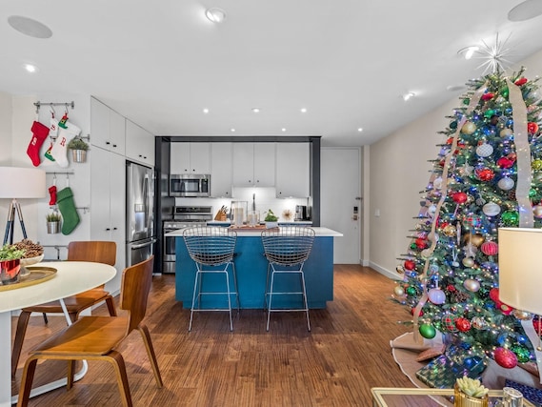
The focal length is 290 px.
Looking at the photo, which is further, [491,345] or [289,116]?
[289,116]

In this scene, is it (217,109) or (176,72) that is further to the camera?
(217,109)

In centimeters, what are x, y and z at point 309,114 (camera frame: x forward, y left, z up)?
(387, -52, 120)

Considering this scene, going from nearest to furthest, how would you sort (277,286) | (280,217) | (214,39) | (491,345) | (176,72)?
(491,345) < (214,39) < (176,72) < (277,286) < (280,217)

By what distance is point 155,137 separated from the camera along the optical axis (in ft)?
16.6

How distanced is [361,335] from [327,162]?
3.89 meters

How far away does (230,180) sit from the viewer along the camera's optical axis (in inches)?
206

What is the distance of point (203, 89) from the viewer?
304 cm

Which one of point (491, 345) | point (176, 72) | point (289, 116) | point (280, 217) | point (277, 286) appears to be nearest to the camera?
point (491, 345)

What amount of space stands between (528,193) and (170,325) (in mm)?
3009

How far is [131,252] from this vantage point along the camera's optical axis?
4.14m

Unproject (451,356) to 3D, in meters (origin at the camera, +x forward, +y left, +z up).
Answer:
(1.93, -1.22, -1.03)

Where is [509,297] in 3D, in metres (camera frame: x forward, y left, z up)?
(0.95, -0.79, -0.31)

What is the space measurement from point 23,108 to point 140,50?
2051 mm

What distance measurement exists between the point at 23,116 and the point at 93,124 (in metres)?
0.77

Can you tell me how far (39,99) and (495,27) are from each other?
171 inches

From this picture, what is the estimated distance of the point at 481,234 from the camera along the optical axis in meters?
1.69

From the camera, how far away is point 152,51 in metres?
2.31

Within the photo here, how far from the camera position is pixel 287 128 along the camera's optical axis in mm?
4555

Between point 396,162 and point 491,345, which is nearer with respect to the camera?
point 491,345

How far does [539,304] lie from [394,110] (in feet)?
10.7

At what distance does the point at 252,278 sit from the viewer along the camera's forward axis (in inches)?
127

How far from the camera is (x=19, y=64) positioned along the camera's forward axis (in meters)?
2.57
